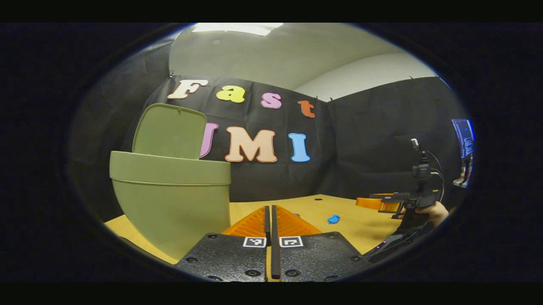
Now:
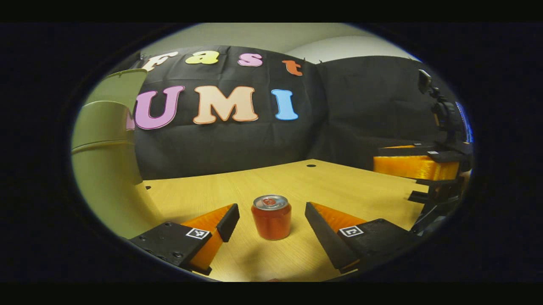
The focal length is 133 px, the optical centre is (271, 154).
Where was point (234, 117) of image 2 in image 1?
[258, 158]
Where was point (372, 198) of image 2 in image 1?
[365, 221]
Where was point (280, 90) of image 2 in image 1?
[296, 133]
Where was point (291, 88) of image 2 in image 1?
[305, 131]
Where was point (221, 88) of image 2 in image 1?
[248, 130]
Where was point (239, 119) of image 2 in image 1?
[262, 160]
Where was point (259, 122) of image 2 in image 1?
[278, 163]
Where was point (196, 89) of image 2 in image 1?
[227, 128]
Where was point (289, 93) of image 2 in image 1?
[303, 136]
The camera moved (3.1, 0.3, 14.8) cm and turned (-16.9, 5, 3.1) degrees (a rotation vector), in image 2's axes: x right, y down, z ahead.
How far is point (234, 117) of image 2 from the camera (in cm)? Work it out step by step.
Same point in image 1: (258, 158)
Lens distortion: too large to triangulate
Depth ≈ 66.5 cm
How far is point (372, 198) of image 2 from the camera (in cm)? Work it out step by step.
Same point in image 1: (365, 221)
Lens distortion: too large to triangulate
Depth ≈ 28.1 cm
